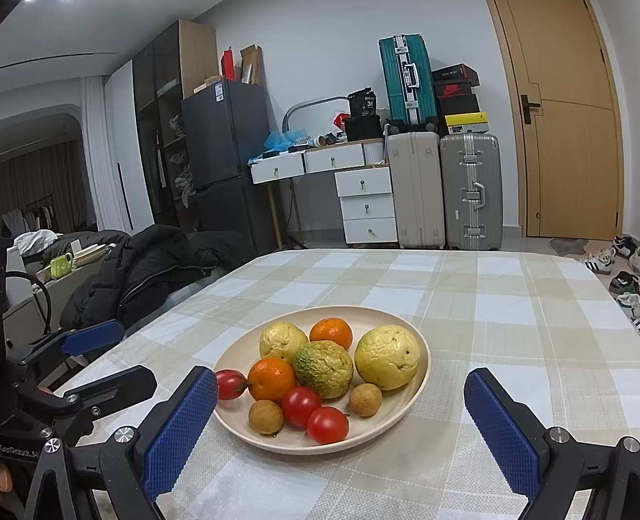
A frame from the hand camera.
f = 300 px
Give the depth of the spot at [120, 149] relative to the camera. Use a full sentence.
The depth of the spot at [120, 149] is 305.7 cm.
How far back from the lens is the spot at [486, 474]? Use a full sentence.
The estimated depth of the spot at [486, 474] from the camera is 13.5 cm.
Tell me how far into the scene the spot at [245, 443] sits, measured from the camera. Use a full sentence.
The spot at [245, 443] has a depth from the camera of 20.1 cm.
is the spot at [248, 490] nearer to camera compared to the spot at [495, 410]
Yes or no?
no
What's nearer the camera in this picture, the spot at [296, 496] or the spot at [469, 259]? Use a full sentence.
Depth-wise, of the spot at [296, 496] and the spot at [469, 259], the nearer is the spot at [296, 496].
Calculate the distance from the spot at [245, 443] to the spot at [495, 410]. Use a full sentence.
The distance of the spot at [245, 443] from the spot at [495, 410] is about 19.9 cm.
